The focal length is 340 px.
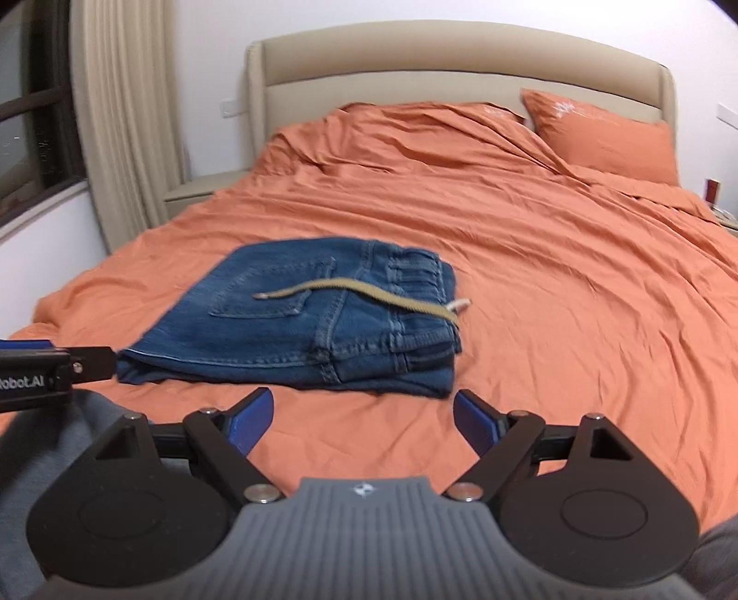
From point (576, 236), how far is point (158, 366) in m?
0.662

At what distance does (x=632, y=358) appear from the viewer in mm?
287

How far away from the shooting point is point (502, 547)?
0.040 metres

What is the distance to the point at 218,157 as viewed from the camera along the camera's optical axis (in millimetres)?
1563

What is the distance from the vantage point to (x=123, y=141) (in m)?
1.034

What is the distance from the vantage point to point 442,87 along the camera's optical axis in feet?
3.665

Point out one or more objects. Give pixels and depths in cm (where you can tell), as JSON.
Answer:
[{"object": "drawstring", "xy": [361, 287], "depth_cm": 33.6}, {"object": "person", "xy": [42, 443]}]

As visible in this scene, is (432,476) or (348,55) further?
(348,55)

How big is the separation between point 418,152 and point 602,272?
66.8 centimetres

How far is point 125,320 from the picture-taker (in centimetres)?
38.4

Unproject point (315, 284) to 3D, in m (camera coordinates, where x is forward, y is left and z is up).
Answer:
(0.349, 0.052, 0.027)

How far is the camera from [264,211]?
65.2 cm

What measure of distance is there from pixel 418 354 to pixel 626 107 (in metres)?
1.541

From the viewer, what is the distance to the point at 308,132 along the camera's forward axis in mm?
1101

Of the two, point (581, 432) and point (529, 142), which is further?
point (529, 142)

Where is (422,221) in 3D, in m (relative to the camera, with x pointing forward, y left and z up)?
(0.561, -0.094, 0.149)

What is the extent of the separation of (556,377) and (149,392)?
0.390 meters

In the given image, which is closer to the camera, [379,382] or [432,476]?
[432,476]
